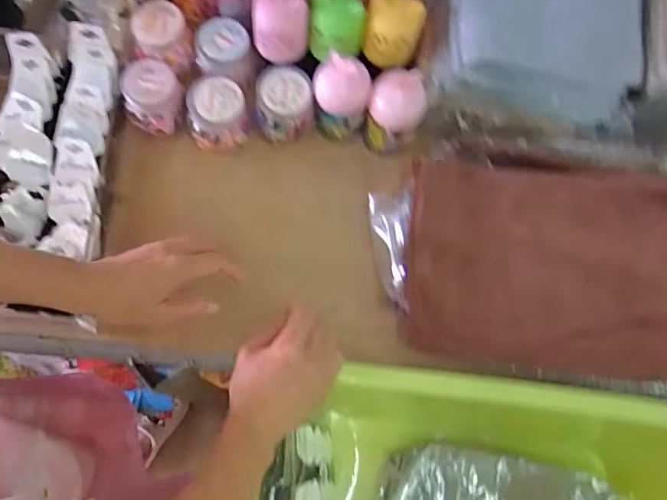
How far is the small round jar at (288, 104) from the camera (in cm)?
52.7
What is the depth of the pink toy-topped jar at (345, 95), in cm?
51.2
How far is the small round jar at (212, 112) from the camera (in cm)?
52.3
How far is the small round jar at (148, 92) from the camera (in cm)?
52.9
